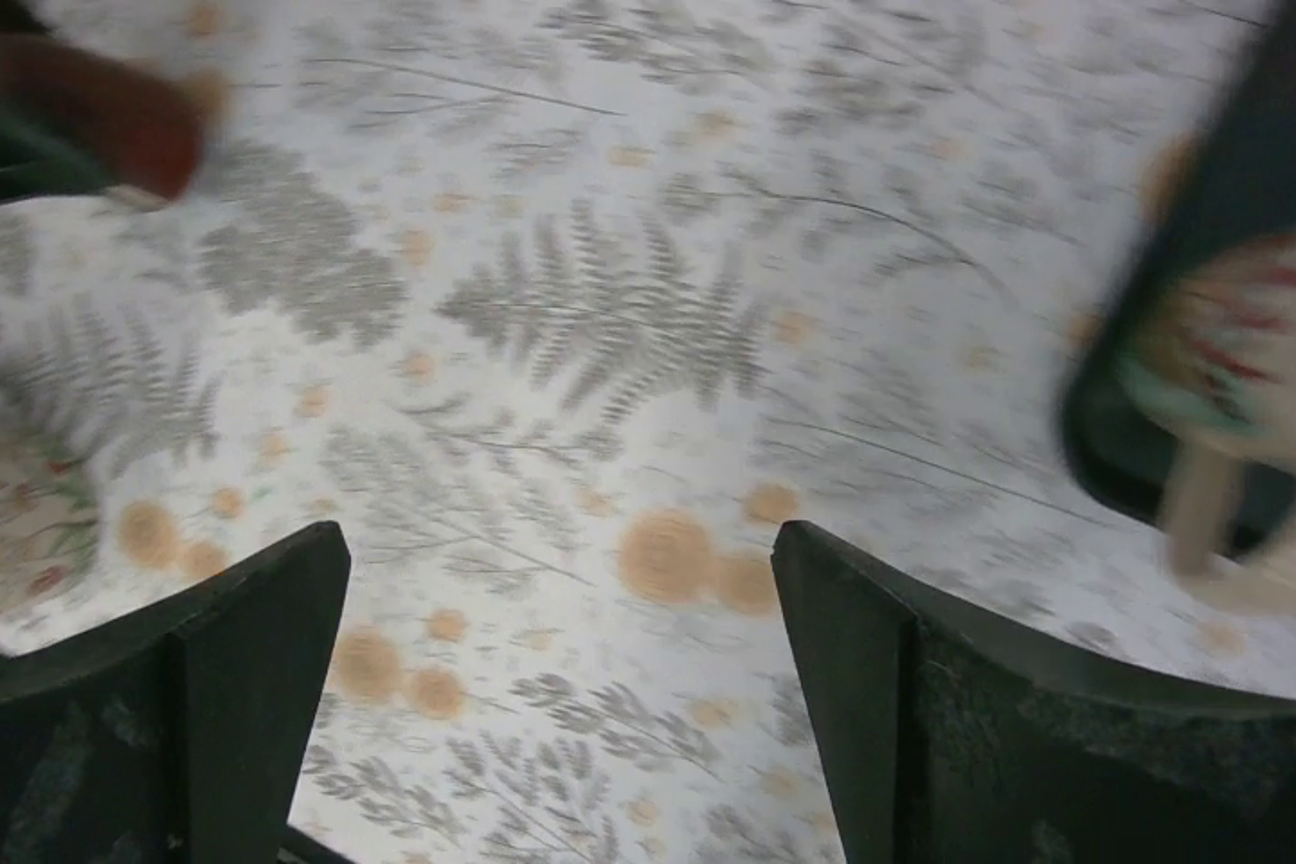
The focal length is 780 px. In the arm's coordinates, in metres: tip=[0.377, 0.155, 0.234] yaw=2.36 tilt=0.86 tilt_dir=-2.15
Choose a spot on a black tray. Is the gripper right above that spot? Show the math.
Black tray: pixel (1248, 193)
Where the gripper would land: (675, 459)
Gap right in the image ~ 0.225 m
Gap up in the image ~ 0.106 m
Image right, in the arm's axes = (cos(yaw), sin(yaw)) = (cos(2.36), sin(2.36)) = (-0.710, 0.704)
Image up, in the arm's axes = (-sin(yaw), cos(yaw)) = (-0.704, -0.710)
Move = gap right * image right + gap up * image up = 0.225 * (-0.710, 0.704) + 0.106 * (-0.704, -0.710) = (-0.234, 0.083) m
Target = tip + move = (0.377, 0.155) + (-0.234, 0.083) = (0.143, 0.238) m
Distance to move = sqrt((-0.234)**2 + 0.083**2) = 0.248 m
Lined up (within 0.02 m)? 0.248 >= 0.02, so no
